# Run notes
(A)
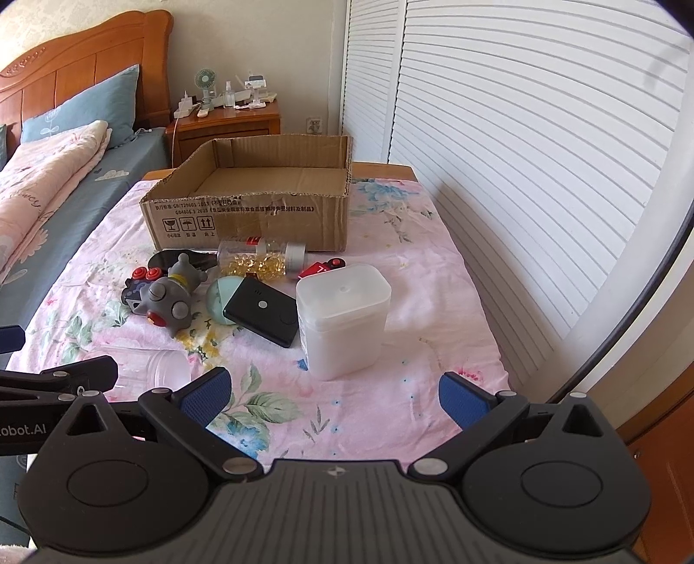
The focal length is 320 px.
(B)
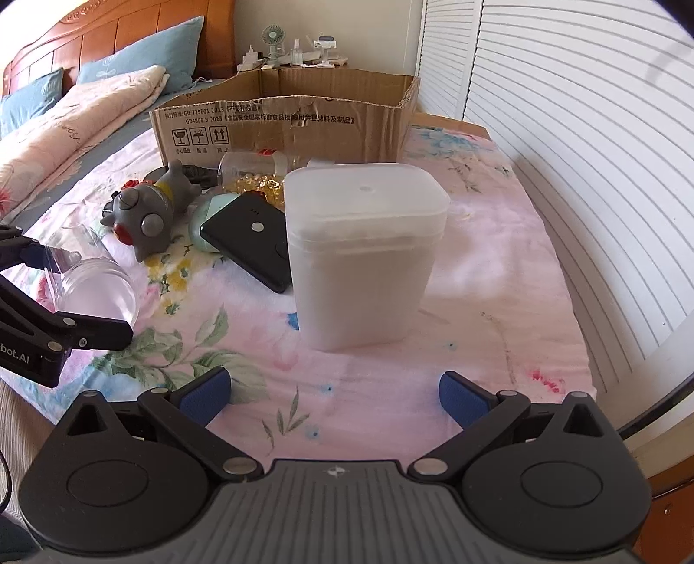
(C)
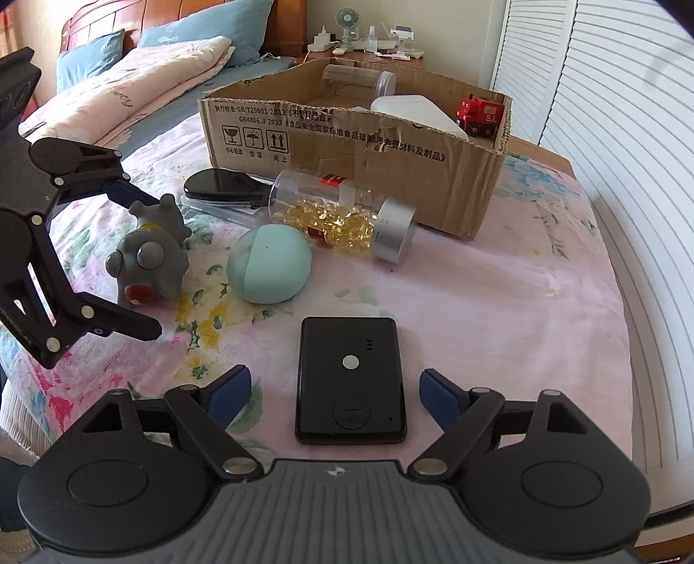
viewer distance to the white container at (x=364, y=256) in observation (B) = 12.1 cm
